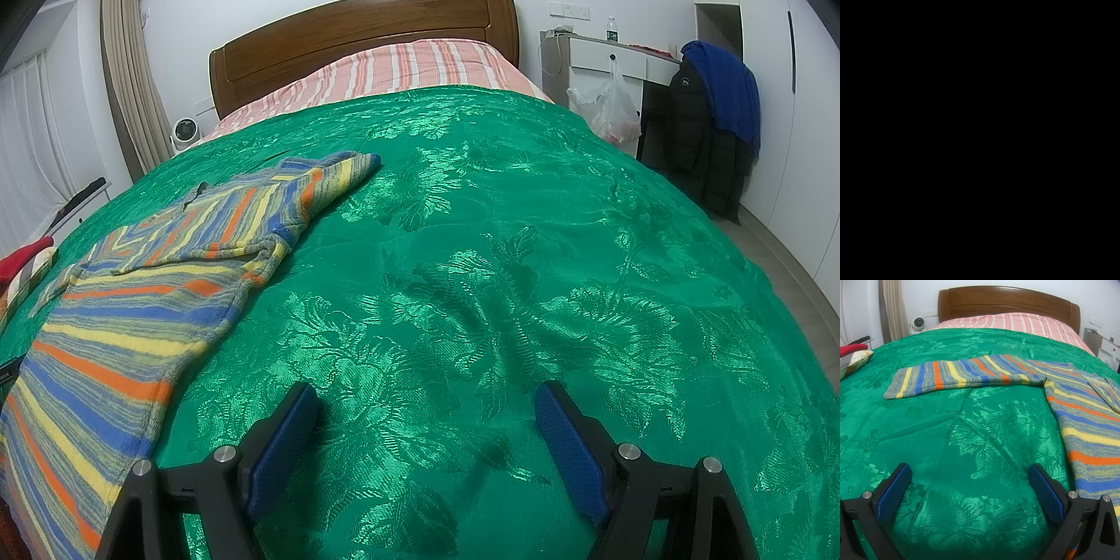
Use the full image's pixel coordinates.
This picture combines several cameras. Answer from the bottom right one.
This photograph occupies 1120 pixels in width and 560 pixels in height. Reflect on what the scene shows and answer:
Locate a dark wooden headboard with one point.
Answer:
(1007, 298)

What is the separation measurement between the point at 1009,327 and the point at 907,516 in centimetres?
138.5

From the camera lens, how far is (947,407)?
0.483 feet

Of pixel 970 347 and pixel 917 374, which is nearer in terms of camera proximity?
pixel 917 374

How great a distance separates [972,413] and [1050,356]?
358 millimetres

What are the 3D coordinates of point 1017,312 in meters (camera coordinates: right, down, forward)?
(0.423, -1.146, 1.136)

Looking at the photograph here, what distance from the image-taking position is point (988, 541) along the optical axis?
0.06 metres

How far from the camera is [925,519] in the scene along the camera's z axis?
0.07 metres

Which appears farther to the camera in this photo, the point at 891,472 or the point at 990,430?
the point at 990,430

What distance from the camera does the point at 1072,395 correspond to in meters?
0.17

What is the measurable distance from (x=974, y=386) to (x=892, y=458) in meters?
0.13

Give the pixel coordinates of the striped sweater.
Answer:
(1106, 438)

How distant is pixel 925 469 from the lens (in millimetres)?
93

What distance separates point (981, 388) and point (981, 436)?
0.08 m

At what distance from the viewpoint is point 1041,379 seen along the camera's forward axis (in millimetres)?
189

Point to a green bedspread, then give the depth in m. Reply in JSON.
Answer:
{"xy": [930, 433], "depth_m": 0.119}

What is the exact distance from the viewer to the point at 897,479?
0.07 meters

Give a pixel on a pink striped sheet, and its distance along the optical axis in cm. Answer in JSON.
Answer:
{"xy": [1007, 321], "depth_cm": 113.7}

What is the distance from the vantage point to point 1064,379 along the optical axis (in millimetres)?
218

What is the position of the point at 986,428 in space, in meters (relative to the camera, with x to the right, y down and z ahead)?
(0.006, 0.008, 0.127)

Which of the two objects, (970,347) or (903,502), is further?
(970,347)
